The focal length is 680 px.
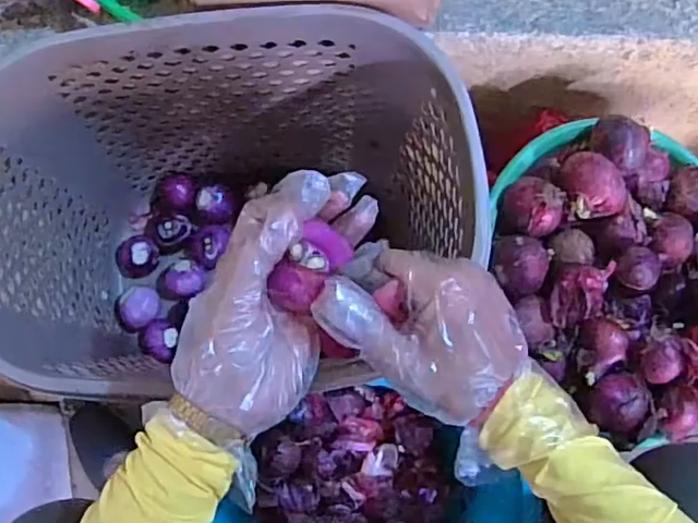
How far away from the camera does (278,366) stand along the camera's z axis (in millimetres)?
382

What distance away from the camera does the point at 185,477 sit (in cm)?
35.9

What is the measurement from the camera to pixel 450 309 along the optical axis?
38.1 centimetres

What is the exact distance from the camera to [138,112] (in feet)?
2.242

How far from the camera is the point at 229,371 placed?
359 millimetres

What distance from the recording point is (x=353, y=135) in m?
0.751

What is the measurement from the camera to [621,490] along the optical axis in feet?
1.162
